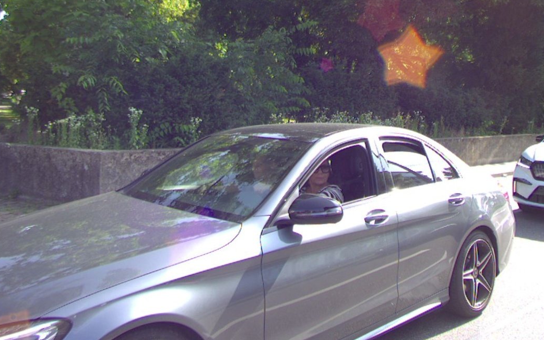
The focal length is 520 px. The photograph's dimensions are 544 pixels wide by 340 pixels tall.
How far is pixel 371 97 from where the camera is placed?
13.2 metres

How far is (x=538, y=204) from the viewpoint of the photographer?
7.96 meters

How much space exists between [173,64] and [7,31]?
50.4 feet

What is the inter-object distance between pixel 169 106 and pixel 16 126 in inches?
110

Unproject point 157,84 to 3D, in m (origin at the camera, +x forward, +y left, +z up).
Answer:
(8.88, 2.00, 1.43)

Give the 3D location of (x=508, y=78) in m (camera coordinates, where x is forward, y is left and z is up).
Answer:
(18.86, -8.63, 3.26)

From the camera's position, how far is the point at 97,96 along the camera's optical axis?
8.49 metres

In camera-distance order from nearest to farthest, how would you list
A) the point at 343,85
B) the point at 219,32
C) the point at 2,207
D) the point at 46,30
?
the point at 2,207, the point at 46,30, the point at 343,85, the point at 219,32

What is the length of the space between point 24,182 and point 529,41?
19014 millimetres

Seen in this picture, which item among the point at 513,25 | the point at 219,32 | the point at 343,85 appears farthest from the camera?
the point at 219,32

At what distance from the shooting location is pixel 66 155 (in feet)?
24.1

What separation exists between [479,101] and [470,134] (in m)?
2.02

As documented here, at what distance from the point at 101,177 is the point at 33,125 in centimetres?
177

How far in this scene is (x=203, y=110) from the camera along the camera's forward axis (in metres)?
9.40

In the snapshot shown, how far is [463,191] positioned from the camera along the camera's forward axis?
10.2 m

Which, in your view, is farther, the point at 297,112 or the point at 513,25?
the point at 513,25

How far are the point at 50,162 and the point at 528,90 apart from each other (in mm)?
17325

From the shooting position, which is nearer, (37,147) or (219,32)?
(37,147)

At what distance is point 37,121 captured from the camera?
907 cm

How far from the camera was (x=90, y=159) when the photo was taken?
7.20 meters

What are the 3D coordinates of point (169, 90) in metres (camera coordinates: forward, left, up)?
(9.01, 1.81, 1.36)

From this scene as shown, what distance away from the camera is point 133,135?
7843mm

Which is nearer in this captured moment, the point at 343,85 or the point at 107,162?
the point at 107,162
